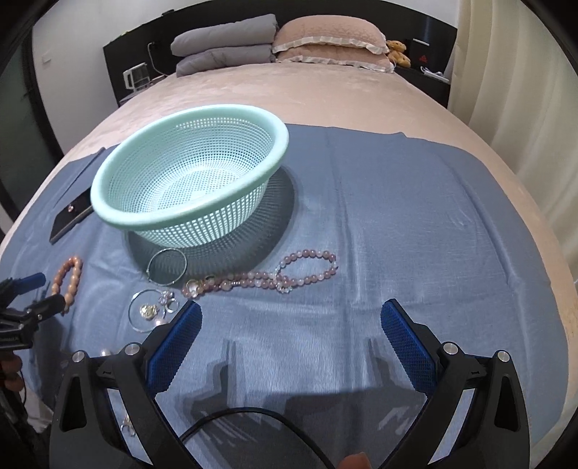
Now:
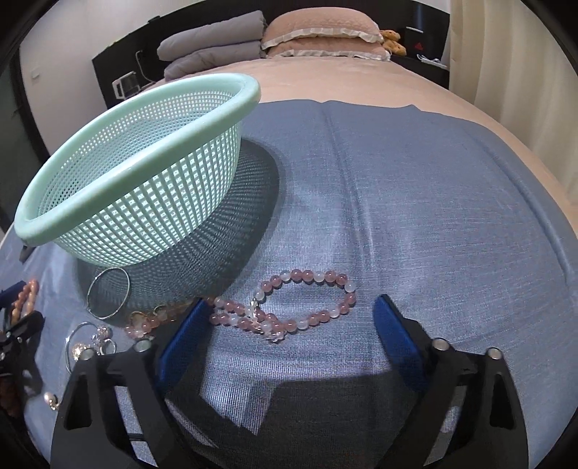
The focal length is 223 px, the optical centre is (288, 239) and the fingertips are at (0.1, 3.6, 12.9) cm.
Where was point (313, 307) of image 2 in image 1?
[313, 272]
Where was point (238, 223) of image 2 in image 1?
[267, 222]
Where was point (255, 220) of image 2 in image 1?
[279, 220]
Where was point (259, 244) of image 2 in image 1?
[282, 236]
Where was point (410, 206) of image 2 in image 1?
[382, 216]
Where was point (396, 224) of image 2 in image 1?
[370, 226]
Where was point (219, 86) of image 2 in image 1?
[252, 119]
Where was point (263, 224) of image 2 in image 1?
[284, 223]
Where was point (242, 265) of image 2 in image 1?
[271, 248]
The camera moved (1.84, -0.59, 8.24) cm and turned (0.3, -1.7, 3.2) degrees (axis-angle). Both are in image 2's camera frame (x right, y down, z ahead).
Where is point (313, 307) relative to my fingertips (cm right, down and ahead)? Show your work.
Match in image 1: (313, 272)
Lens distortion: small
Without the rotation = (313, 272) rotated by (-0.3, 1.7, -3.2) degrees = (322, 272)
Shift in y = 272 − 307 = -35 px
Pixels from centre = 272 − 239 = 33 px
Depth = (focal length × move down − pixels from centre × move ahead) ÷ shift = (223 × (-0.59) − 33 × 8.24) ÷ (-35) = (-131.57 − 271.92) ÷ (-35) = -403.49 ÷ (-35) = 11.5 cm
Right of the camera = (x − centre x) × depth ÷ focal length = (313 − 288) × 11.5 ÷ 223 = 1.3 cm
Down from the camera = (y − centre y) × depth ÷ focal length = (307 − 239) × 11.5 ÷ 223 = 3.5 cm
Offset = (right, down, depth) − fingertips = (1.3, 3.5, 11.5) − (0.1, 3.6, 12.9) = (1.2, -0.1, -1.4) cm
Between the fingers? yes
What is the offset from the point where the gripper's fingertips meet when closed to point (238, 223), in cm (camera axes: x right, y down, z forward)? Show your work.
Match in image 1: (267, 222)
Lens distortion: small
Without the rotation = (267, 222) rotated by (-0.3, 1.7, -3.2) degrees = (273, 224)
Shift in x = 273 − 238 = 35 px
Pixels from centre = 273 − 288 = -15 px
Depth = (focal length × move right − pixels from centre × move ahead) ÷ shift = (223 × 1.84 − (-15) × 8.24) ÷ 35 = (410.32 − (-123.6)) ÷ 35 = 533.92 ÷ 35 = 15.3 cm
Right of the camera = (x − centre x) × depth ÷ focal length = (238 − 288) × 15.3 ÷ 223 = -3.4 cm
Down from the camera = (y − centre y) × depth ÷ focal length = (223 − 239) × 15.3 ÷ 223 = -1.1 cm
Offset = (right, down, depth) − fingertips = (-3.4, -1.1, 15.3) − (0.1, 3.6, 12.9) = (-3.5, -4.7, 2.4) cm
Between the fingers? no
